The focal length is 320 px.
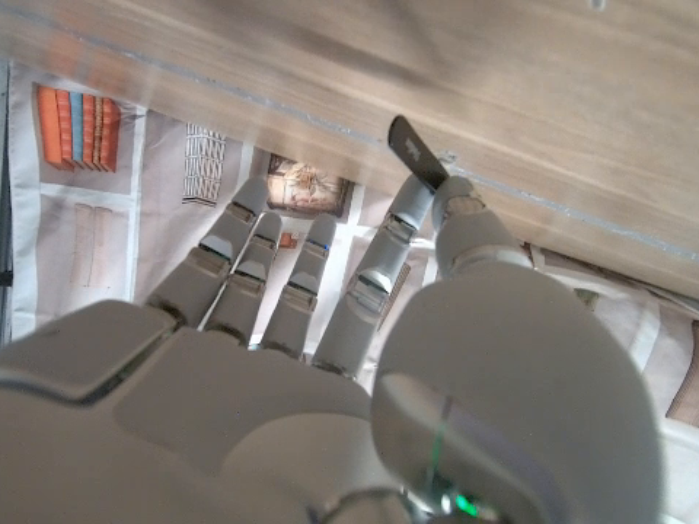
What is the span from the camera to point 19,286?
51.8 centimetres

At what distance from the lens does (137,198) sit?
0.51 metres

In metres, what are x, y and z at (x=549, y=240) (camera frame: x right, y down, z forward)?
(0.277, -0.026, 0.489)

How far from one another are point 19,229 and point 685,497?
1233 millimetres

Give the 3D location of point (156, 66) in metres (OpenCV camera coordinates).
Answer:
(-0.158, -0.148, 0.254)

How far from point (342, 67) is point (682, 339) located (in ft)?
2.37

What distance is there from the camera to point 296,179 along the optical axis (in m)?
0.53

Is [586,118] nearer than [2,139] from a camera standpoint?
Yes

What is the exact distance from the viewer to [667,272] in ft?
1.43

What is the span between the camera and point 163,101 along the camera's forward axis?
0.39 m

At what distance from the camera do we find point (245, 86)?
238 mm

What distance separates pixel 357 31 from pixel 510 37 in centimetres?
5.5

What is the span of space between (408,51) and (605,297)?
1.978ft

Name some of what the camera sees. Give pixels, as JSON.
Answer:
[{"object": "dark metal tweezer", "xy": [415, 150]}]

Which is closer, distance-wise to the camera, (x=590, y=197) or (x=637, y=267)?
(x=590, y=197)

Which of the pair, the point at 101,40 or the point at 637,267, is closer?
the point at 101,40

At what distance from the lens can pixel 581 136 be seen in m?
0.16

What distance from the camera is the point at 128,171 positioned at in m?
0.51
